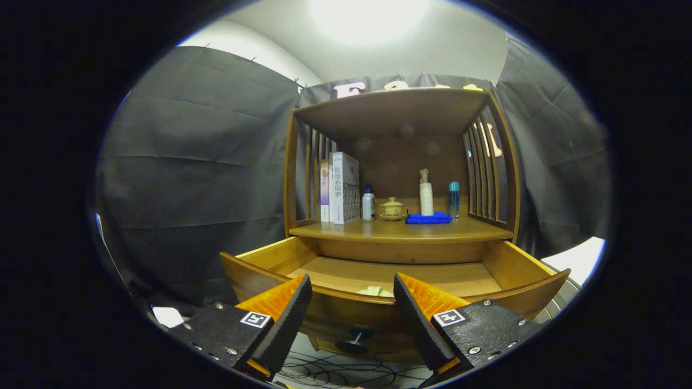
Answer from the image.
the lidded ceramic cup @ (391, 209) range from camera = 537 mm
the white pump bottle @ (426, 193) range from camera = 540 mm
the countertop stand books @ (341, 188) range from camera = 502 mm
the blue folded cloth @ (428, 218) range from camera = 466 mm
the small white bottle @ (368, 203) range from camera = 553 mm
